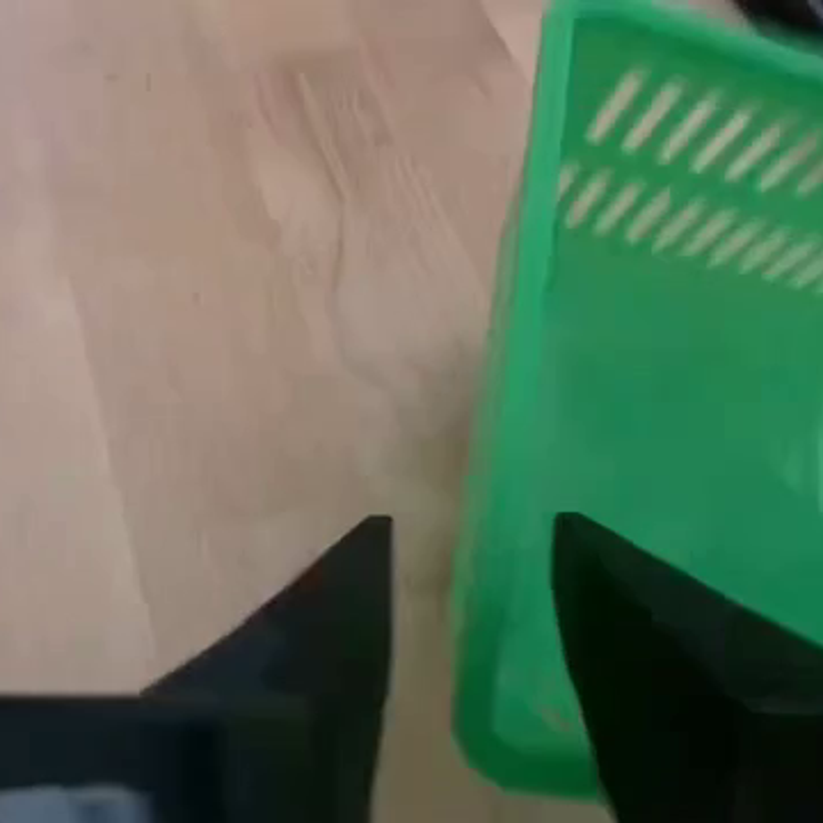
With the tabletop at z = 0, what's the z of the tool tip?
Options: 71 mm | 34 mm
34 mm
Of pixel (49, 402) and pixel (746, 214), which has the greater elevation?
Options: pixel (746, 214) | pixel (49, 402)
pixel (746, 214)
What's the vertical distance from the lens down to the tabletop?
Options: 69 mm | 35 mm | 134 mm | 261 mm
134 mm
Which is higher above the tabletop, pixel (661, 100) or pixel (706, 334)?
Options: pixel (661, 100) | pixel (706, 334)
pixel (661, 100)
